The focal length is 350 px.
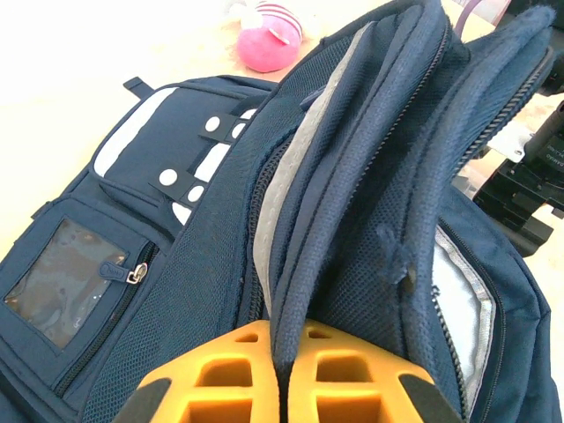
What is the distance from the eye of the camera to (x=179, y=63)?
0.514 metres

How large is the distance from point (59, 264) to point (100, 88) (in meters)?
0.295

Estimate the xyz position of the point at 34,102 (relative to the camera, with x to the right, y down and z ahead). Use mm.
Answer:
(-330, -147, 462)

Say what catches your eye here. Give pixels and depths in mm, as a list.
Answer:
- pink plush (269, 40): 455 mm

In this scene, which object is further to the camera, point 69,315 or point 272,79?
point 272,79

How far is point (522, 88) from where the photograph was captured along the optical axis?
78mm

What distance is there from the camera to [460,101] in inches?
2.85

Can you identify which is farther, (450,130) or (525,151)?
(525,151)

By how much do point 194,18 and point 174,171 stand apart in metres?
0.387

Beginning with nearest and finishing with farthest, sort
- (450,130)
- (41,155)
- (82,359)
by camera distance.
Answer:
(450,130), (82,359), (41,155)

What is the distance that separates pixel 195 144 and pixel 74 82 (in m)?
0.297

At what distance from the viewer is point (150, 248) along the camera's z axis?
0.284 metres

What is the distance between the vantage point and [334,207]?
0.071m

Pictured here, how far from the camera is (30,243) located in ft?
0.986

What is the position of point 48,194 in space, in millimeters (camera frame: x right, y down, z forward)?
(-265, -20, 394)

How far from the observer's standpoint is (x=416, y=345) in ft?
0.222

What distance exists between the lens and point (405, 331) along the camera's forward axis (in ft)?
0.227
